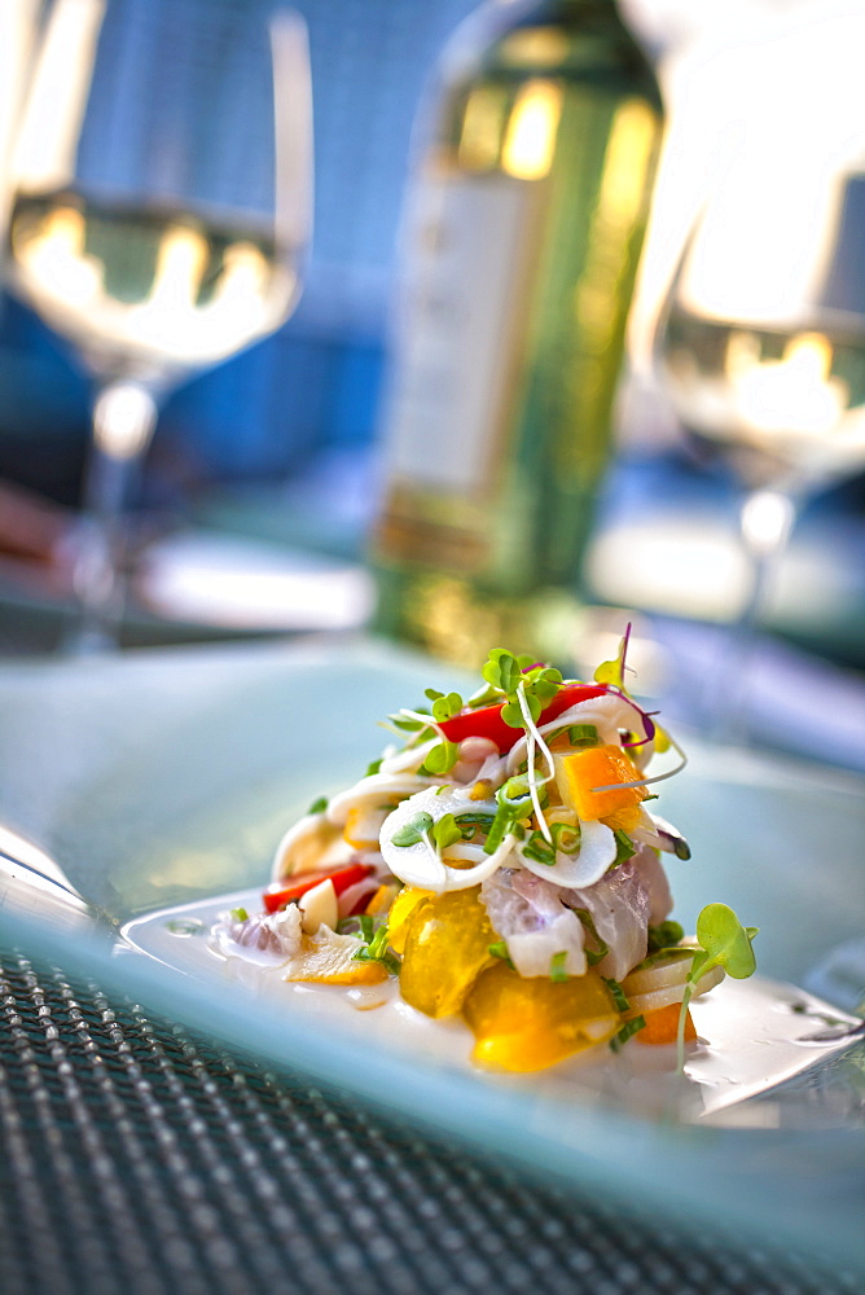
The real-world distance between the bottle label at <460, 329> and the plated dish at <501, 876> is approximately 32.6 cm.
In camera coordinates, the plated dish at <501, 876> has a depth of 35.6 cm.
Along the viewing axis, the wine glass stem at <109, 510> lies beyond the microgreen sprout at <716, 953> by 27.3 cm.
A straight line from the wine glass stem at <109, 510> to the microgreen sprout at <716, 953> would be 33.1 cm long.
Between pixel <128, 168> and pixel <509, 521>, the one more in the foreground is pixel <128, 168>.
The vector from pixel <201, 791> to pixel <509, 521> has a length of 28.3 cm.
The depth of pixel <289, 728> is 47.5 cm.
